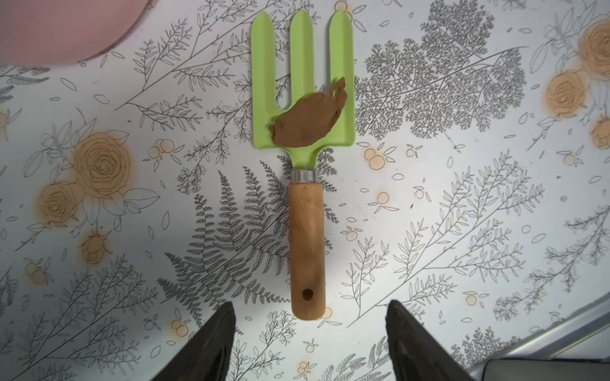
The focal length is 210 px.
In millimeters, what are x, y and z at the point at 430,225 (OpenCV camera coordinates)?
(89, 24, 155)

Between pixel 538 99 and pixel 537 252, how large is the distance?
10.4 cm

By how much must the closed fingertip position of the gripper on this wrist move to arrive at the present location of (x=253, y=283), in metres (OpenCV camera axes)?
(-0.040, 0.014, 0.060)

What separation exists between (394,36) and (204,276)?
8.25 inches

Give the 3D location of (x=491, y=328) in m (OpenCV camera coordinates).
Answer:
(0.136, 0.097, 0.159)

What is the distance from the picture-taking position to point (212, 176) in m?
0.153

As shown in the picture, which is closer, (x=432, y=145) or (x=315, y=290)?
(x=315, y=290)

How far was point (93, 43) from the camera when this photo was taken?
0.484 ft

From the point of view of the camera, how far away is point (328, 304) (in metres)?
0.157

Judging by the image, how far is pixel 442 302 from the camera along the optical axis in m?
0.158

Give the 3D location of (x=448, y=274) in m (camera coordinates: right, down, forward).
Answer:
(0.103, 0.058, 0.157)

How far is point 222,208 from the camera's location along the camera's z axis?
0.504 feet

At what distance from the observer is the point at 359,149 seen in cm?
15.3

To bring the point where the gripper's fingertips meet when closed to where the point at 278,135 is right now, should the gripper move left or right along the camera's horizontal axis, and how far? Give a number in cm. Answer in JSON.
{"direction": "left", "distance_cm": 2.0}

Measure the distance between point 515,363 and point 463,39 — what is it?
0.226m

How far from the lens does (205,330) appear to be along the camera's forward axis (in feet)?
0.252

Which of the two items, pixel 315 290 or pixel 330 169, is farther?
pixel 330 169

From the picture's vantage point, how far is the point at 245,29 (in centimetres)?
14.9

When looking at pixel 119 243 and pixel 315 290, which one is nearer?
pixel 315 290

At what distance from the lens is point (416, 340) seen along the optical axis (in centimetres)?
6.9

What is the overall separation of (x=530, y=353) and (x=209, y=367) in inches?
8.87

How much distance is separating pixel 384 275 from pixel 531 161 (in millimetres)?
131

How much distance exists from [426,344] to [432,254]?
0.104 meters

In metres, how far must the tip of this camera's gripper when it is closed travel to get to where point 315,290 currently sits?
0.039

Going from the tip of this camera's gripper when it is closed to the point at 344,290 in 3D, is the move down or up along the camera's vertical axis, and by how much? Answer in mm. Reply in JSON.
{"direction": "down", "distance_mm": 18}
